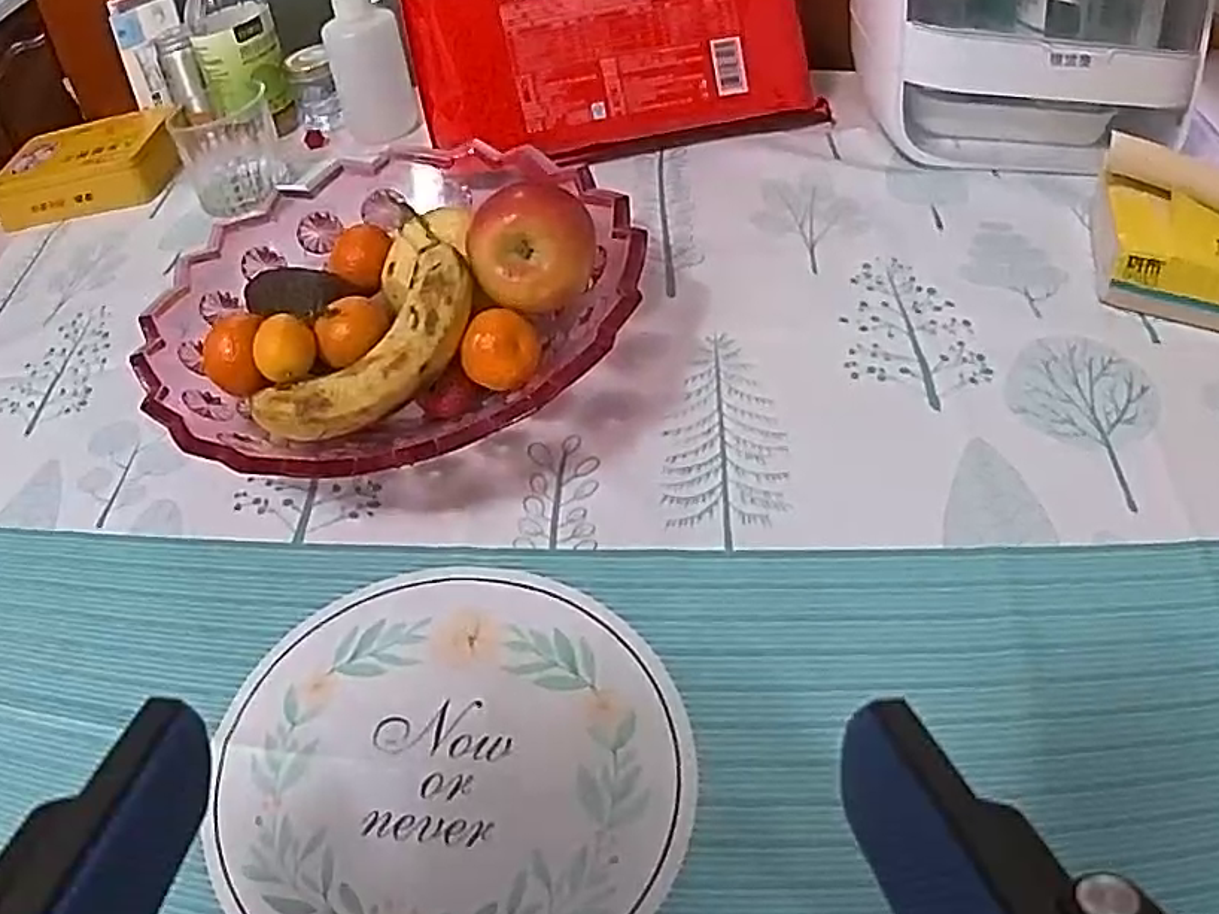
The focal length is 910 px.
- If this photo is mirrored horizontally, which side of the yellow tissue pack @ x=1188, y=242 will the banana @ x=418, y=351 be on, right or left?
- right
- In a Ken Burns effect going from the yellow tissue pack @ x=1188, y=242 to the red apple @ x=534, y=236, does the view drift left or right?
- left
- Would swinging the camera left bring the banana @ x=418, y=351 closer to the middle of the image?
- yes
